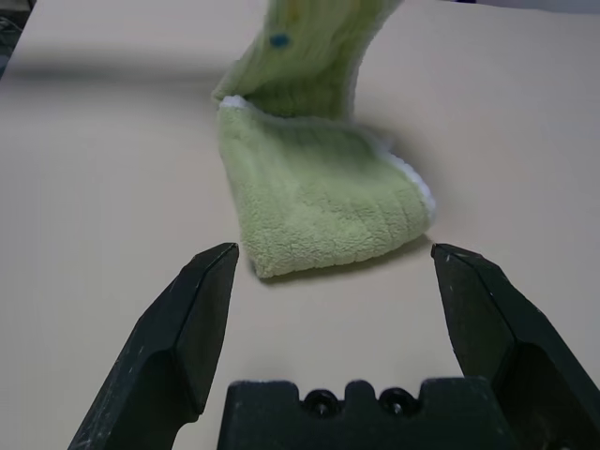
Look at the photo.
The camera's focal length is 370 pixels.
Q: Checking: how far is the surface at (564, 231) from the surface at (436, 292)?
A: 15.7 centimetres.
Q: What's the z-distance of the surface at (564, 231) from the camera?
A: 30.5 centimetres.
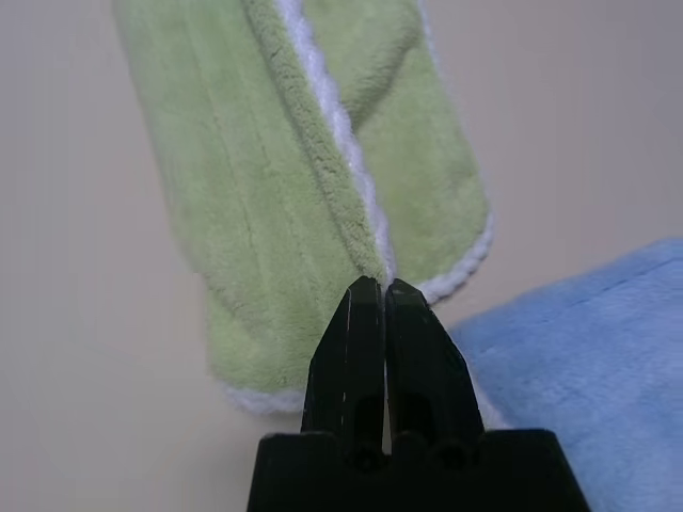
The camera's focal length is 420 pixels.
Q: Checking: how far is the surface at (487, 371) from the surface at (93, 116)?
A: 19.1 centimetres.
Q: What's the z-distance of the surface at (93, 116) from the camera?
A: 17.6 centimetres.
